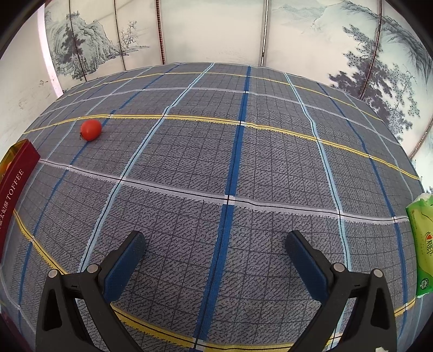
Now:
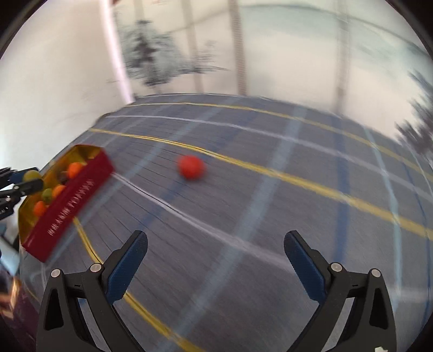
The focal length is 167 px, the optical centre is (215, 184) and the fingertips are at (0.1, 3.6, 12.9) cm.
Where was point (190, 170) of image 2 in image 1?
[87, 132]
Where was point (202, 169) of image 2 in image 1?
[98, 129]
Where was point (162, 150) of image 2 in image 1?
[76, 127]
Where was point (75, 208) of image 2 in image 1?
[12, 200]
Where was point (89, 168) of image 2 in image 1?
[17, 159]
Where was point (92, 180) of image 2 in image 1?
[21, 169]
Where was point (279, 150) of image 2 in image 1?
[177, 99]
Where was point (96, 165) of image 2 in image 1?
[22, 154]
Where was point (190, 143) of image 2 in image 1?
[96, 113]
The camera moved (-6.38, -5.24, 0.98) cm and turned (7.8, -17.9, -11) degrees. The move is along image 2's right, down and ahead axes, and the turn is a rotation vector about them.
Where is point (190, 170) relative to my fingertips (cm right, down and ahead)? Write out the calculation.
Match in image 1: (87, 132)
Lens distortion: too large to triangulate
Depth by eye ≈ 21.5 cm
Right of the camera = (x - centre x) × depth / focal length = (190 - 215) × 21.5 / 167 = -3.2 cm
Down from the camera = (y - centre y) × depth / focal length = (170 - 184) × 21.5 / 167 = -1.8 cm
Offset = (right, down, depth) - fingertips = (-3.2, -1.8, 21.5) - (0.1, 3.6, 12.9) = (-3.3, -5.4, 8.6) cm
If I closed now, would that point be between the fingertips? no
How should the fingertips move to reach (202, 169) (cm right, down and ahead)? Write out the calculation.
Match in image 1: (98, 129)
Lens distortion: too large to triangulate
Depth by eye ≈ 22.6 cm
Right of the camera = (x - centre x) × depth / focal length = (202 - 215) × 22.6 / 167 = -1.8 cm
Down from the camera = (y - centre y) × depth / focal length = (169 - 184) × 22.6 / 167 = -2.0 cm
Offset = (right, down, depth) - fingertips = (-1.8, -2.0, 22.6) - (0.1, 3.6, 12.9) = (-1.9, -5.6, 9.7) cm
If I closed now, would that point be between the fingertips? no
